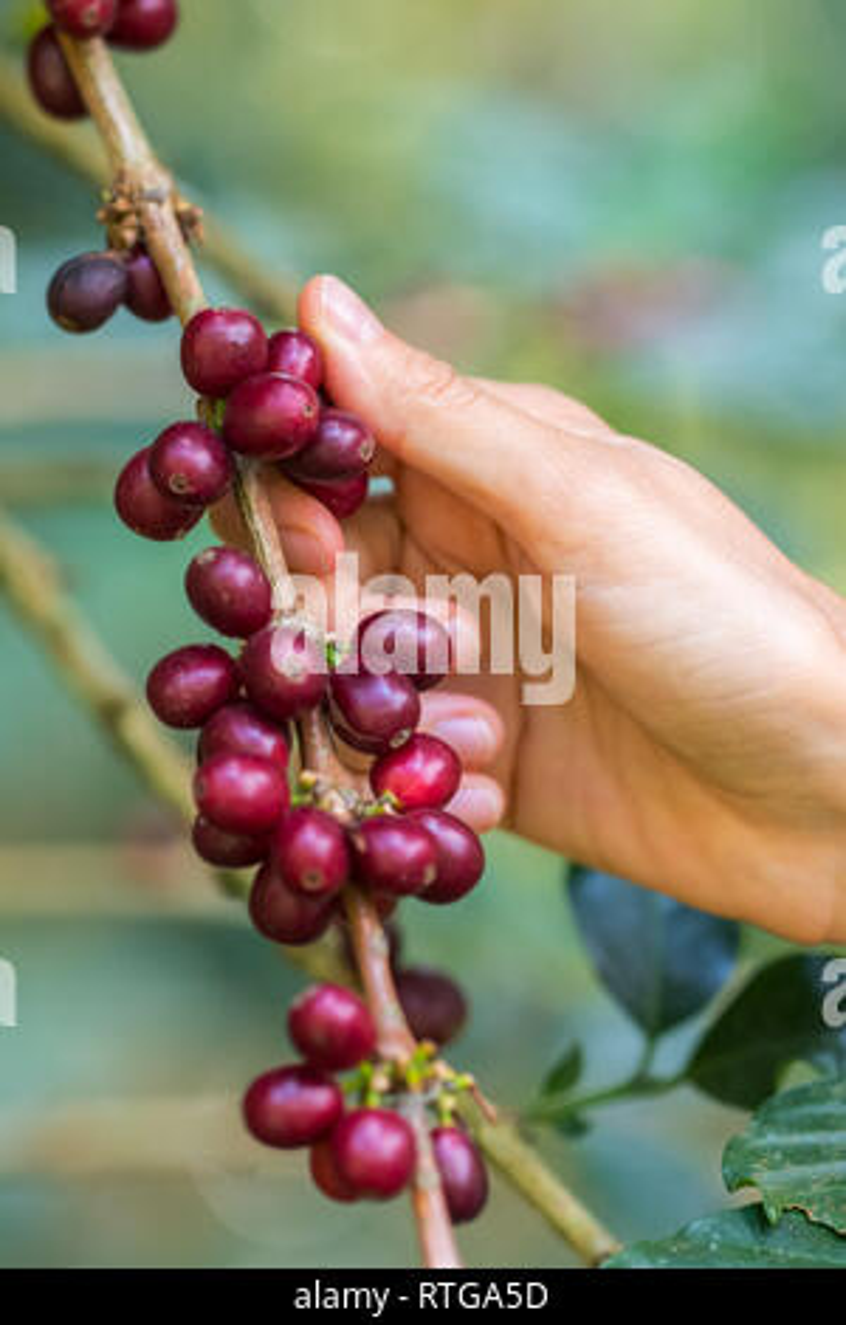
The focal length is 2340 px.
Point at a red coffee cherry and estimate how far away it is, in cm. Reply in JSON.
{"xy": [461, 1174], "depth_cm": 34.3}
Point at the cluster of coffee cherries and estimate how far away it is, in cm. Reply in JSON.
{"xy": [359, 1129], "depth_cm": 33.4}
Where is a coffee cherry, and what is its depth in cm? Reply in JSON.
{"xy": [291, 1106], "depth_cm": 34.3}
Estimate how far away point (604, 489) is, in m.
0.467
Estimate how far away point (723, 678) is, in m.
0.478
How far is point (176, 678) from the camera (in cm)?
37.8
